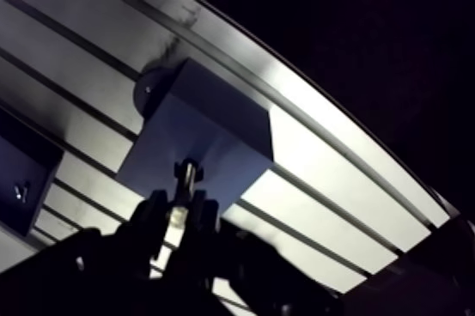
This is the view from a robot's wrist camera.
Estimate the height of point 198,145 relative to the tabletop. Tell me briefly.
It's 0.070 m up.
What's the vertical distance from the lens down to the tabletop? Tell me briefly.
It's 0.231 m up.
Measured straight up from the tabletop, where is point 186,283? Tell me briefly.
It's 0.174 m up.
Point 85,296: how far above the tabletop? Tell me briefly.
It's 0.186 m up.
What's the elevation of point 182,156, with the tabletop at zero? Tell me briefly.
Its height is 0.070 m.
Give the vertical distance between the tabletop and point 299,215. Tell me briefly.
It's 0.000 m up.
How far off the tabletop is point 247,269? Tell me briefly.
It's 0.155 m up.
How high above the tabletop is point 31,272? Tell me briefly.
Its height is 0.176 m.
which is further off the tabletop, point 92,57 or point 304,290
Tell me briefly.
Point 304,290 is higher.
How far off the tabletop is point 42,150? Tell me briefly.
Its height is 0.016 m.
